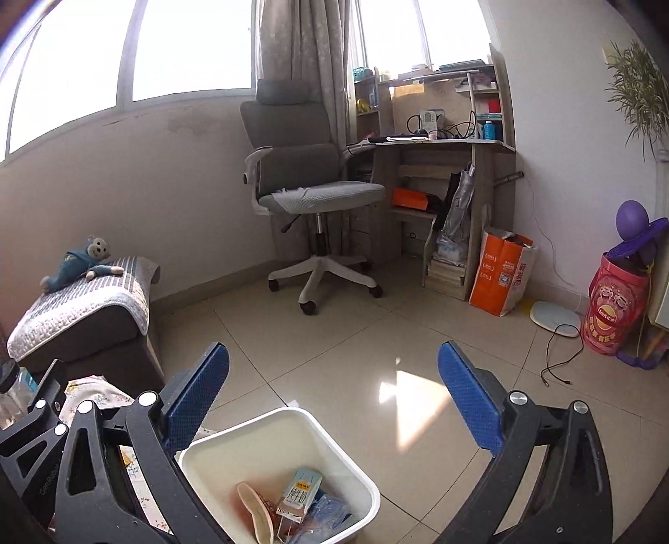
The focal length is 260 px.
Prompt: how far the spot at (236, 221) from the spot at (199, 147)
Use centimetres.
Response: Somewhere around 44.5 cm.

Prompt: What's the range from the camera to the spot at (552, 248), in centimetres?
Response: 84.9 cm, roughly.

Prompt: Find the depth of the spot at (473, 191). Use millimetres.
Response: The depth is 846 mm.

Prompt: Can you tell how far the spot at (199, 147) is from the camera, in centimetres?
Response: About 102.4 cm.

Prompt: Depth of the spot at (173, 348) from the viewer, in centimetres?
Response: Approximately 86.3 cm.

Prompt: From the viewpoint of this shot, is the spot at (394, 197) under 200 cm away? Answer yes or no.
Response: Yes.

